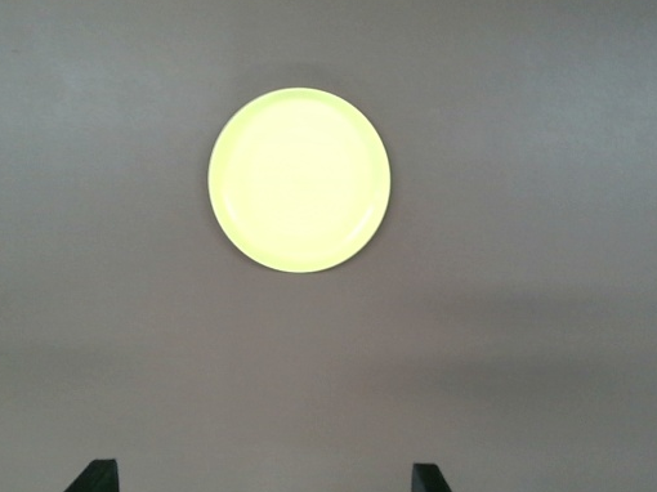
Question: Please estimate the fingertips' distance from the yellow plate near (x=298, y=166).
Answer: About 40.1 centimetres.

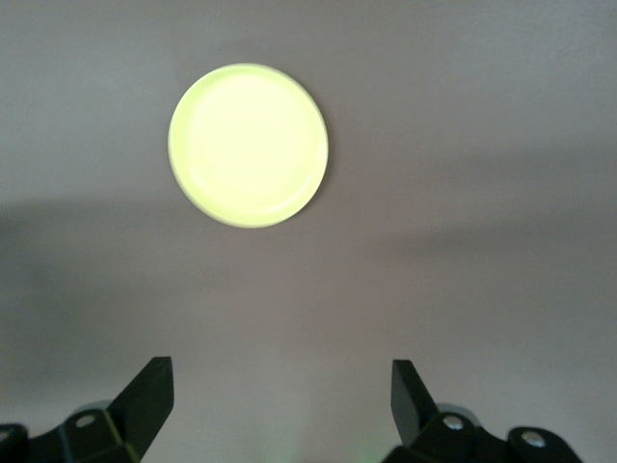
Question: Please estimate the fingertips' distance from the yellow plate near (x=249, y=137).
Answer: About 33.0 centimetres.

